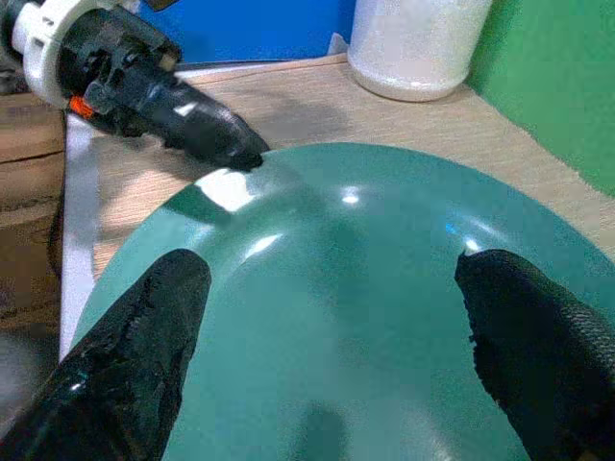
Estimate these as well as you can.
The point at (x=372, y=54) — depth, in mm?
I'd estimate 314 mm.
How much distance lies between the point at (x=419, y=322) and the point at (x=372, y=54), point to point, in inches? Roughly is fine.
Around 9 in, point to point.
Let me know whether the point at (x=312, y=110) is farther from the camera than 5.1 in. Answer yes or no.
yes
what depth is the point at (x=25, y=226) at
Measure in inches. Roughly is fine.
Maybe 19 in.
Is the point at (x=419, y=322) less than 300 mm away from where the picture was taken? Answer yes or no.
yes
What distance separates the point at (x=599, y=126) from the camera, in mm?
248 mm, roughly.
